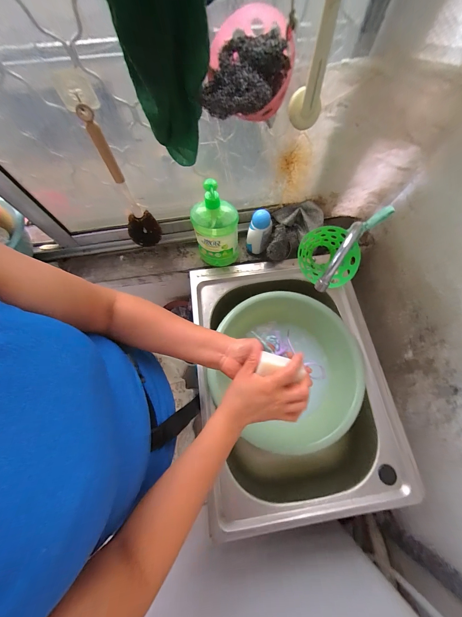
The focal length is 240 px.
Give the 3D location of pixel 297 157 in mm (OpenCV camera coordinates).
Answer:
(163, -365, 546)

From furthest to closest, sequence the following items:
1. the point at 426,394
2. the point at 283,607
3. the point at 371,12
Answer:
the point at 426,394 > the point at 283,607 > the point at 371,12

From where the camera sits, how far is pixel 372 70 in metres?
0.38

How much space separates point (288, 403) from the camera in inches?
14.19

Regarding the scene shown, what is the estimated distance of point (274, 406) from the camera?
35.8 centimetres

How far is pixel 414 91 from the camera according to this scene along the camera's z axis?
392mm

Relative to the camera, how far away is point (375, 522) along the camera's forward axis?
94.8 cm

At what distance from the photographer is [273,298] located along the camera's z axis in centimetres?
66.1

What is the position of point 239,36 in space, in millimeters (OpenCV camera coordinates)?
(13, -380, 312)

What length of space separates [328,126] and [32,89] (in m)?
0.62

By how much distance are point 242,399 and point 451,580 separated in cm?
84.2

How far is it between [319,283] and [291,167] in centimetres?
32.8

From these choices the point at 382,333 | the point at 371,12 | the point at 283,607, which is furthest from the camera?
the point at 382,333

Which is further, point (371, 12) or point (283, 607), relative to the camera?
point (283, 607)

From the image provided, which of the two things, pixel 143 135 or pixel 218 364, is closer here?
pixel 218 364

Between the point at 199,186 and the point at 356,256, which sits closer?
the point at 356,256

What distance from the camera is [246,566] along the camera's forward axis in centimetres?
59.0

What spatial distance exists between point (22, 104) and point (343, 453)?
111.3 cm

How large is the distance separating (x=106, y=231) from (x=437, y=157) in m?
0.82

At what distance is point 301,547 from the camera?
0.62 m

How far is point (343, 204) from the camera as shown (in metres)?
0.68

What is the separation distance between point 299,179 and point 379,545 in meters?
1.30

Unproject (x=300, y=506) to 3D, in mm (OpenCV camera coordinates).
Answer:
(149, 415, 510)
